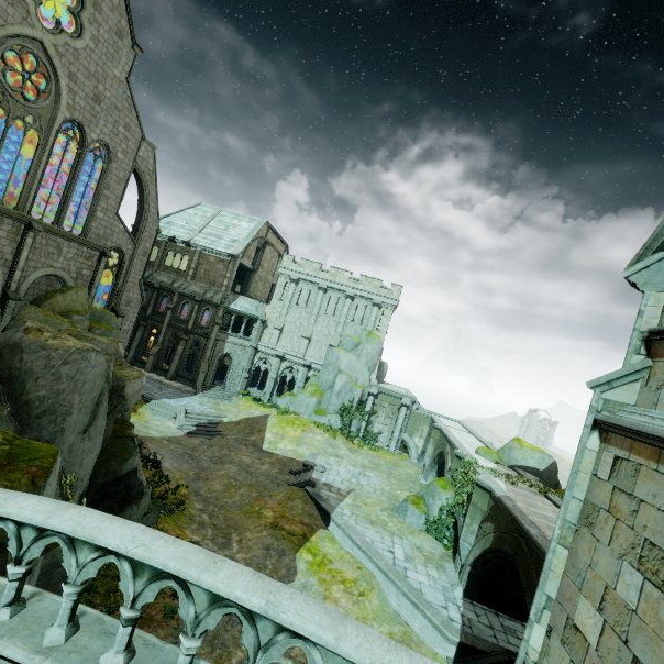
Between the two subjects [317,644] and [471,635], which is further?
[471,635]

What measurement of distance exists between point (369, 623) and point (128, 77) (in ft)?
116

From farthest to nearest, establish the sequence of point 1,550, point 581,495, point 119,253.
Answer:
point 119,253
point 581,495
point 1,550

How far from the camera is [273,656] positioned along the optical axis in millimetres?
3263

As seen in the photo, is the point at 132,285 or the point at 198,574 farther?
the point at 132,285

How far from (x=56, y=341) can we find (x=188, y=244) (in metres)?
32.5

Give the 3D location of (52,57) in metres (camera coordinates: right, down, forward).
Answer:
(-16.07, -15.74, 19.90)

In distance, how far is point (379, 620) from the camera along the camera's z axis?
14.3m

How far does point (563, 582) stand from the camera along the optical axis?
619 cm

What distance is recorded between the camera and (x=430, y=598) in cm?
1509

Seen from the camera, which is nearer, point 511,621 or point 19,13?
point 511,621

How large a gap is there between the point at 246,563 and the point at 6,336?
13.0m

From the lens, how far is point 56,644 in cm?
347

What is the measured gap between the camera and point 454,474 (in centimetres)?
2164

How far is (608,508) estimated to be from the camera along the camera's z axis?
224 inches

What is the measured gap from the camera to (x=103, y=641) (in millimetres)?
3624

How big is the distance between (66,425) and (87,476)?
9.24ft

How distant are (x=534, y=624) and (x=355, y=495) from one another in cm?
1784

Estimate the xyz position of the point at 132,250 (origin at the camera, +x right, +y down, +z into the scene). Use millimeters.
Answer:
(-17158, -7042, 29960)

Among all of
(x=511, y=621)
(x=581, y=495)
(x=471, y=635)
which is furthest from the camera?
(x=511, y=621)

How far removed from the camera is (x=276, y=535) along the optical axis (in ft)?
58.3

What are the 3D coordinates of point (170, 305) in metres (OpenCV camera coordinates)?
(-17.10, -2.87, 37.05)

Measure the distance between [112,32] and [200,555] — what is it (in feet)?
105
